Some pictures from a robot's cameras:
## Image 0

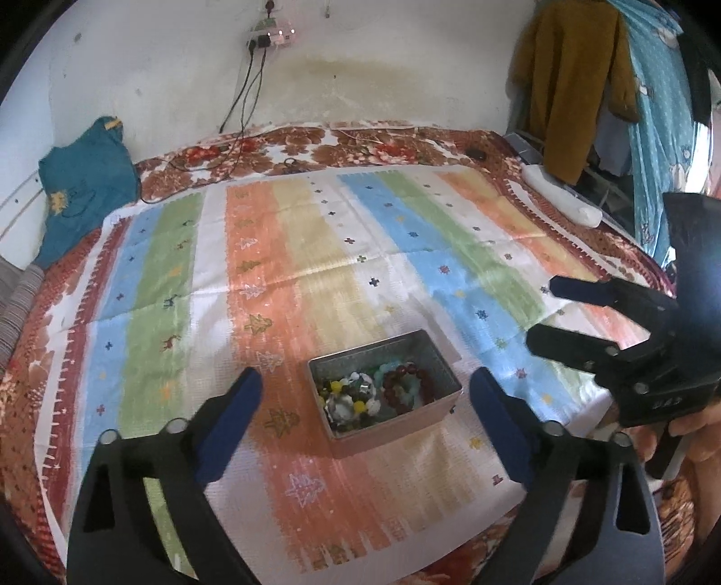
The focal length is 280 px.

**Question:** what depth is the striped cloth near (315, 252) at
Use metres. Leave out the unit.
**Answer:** 0.491

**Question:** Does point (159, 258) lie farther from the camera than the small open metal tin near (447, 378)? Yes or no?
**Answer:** Yes.

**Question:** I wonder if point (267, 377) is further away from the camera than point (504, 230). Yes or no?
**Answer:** No.

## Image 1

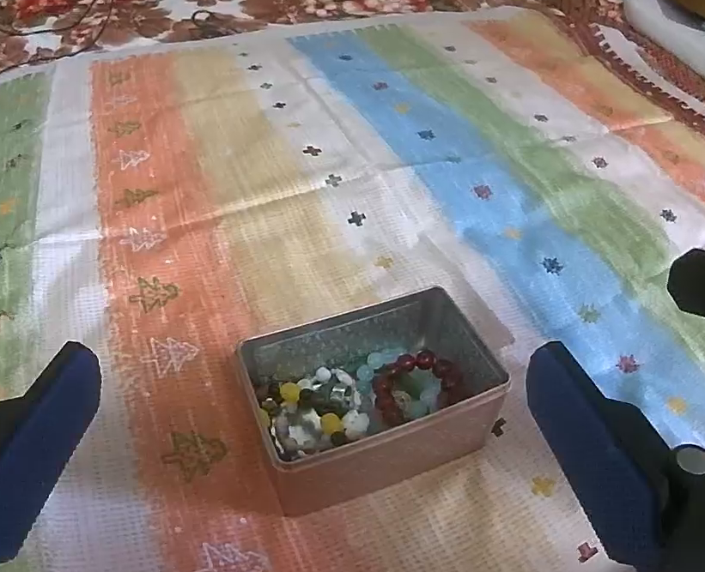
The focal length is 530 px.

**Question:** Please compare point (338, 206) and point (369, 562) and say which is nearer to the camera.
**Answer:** point (369, 562)

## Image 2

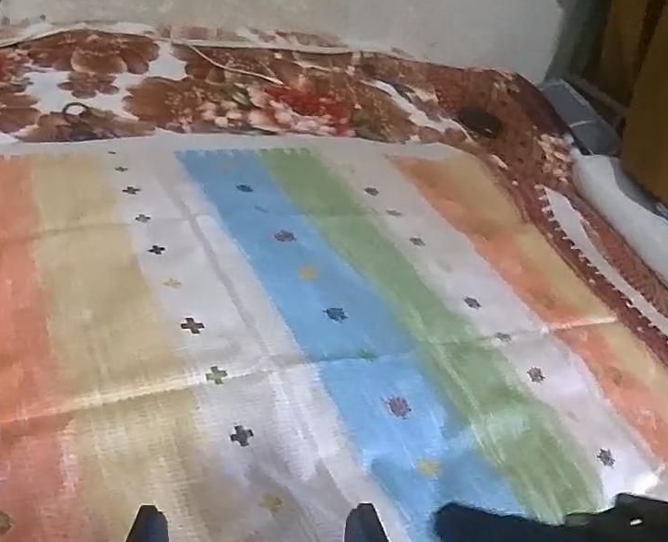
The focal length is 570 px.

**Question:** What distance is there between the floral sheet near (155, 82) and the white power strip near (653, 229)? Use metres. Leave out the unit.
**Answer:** 0.900

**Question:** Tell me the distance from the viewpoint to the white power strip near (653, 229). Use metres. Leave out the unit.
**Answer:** 0.947

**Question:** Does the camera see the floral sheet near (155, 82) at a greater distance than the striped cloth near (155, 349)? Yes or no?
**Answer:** Yes.

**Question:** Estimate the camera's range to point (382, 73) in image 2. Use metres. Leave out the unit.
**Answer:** 1.093

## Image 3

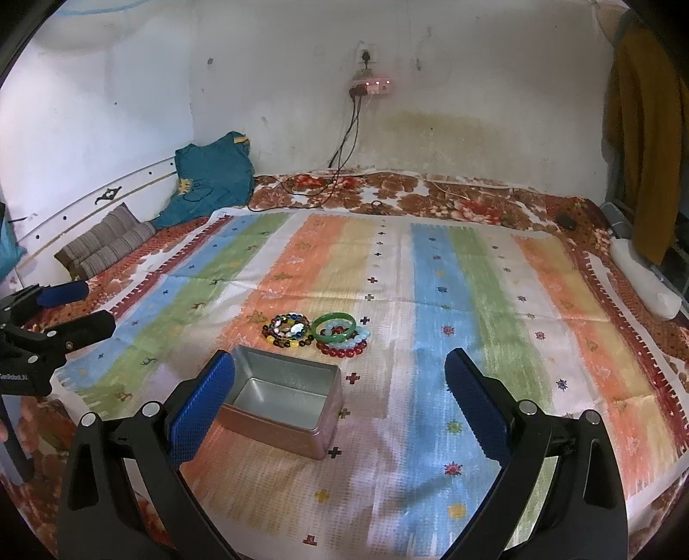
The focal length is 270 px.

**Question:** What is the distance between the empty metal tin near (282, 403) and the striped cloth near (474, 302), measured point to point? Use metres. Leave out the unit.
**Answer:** 0.385

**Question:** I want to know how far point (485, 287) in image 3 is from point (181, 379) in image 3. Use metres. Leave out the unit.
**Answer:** 0.588

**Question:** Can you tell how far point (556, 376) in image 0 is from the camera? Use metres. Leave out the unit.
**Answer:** 0.346

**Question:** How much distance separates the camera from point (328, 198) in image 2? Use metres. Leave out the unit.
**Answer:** 0.728

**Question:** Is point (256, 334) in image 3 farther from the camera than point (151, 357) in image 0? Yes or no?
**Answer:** Yes.

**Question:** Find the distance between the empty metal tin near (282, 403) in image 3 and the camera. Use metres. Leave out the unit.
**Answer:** 0.310

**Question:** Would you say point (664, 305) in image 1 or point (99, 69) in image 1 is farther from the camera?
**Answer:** point (99, 69) in image 1

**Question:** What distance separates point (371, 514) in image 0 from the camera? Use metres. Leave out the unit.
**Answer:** 0.210

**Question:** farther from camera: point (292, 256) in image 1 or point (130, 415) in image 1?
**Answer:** point (292, 256) in image 1

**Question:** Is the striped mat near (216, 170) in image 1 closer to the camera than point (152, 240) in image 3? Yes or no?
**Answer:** Yes.

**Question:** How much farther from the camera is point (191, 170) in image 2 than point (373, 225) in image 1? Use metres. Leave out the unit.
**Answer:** 0.207

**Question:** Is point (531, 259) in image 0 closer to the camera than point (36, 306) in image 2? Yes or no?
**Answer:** No.

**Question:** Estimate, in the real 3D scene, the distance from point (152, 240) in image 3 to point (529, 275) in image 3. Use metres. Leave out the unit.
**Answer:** 1.178

